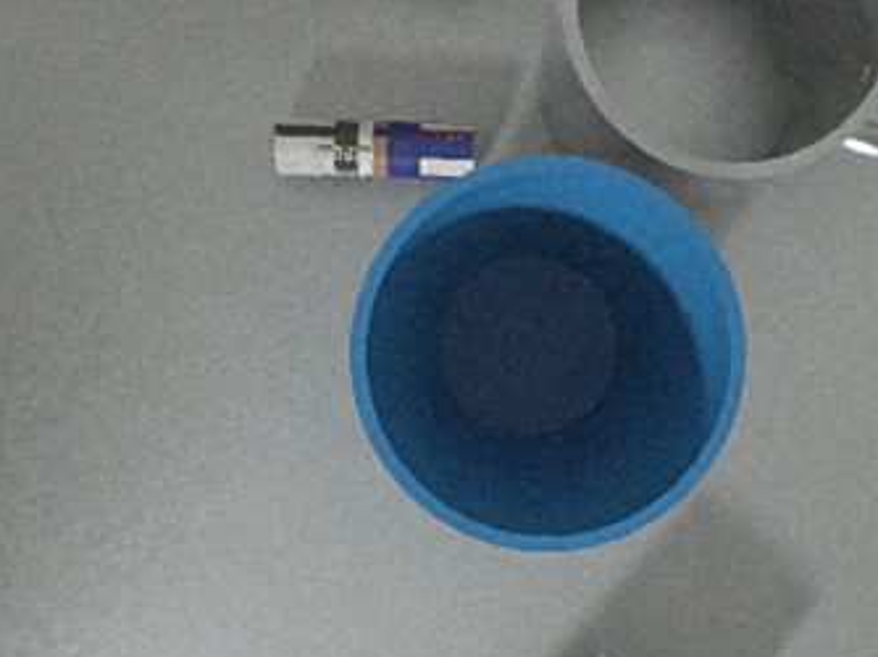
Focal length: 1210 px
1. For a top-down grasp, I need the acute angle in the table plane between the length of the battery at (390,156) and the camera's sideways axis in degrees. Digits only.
1
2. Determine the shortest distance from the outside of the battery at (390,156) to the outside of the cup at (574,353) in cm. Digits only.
1.7
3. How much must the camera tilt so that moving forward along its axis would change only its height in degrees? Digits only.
2
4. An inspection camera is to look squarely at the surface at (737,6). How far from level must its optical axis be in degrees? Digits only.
90
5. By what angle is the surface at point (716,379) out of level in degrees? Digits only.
82
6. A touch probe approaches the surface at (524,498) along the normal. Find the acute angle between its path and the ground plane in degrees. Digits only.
7
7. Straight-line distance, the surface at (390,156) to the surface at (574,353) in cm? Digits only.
6.9
